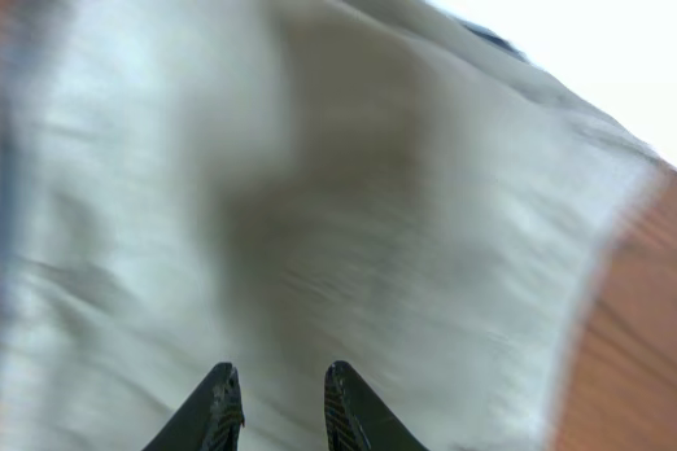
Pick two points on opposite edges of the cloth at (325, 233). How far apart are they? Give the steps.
Physical size ≈ 39.5 cm
Edge pixels: (12, 233), (617, 233)
Apparent size = 617 - 12 = 605 px
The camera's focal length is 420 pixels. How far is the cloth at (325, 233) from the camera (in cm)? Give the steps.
Depth = focal length × physical size / apparent size = 420 × 39.5 / 605 = 27.4 cm
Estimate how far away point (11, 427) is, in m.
0.227
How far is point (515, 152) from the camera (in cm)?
28.5
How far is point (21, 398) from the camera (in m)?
0.229
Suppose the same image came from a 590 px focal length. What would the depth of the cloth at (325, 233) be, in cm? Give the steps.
Depth = focal length × physical size / apparent size = 590 × 39.5 / 605 = 38.5 cm
